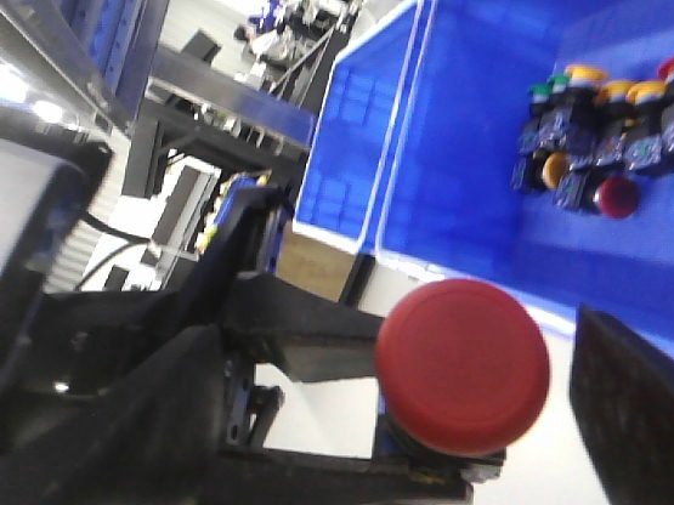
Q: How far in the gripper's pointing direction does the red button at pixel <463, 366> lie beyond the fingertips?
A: around 0.8 cm
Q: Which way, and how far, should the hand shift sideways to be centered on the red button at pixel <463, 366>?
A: 1.3 cm right
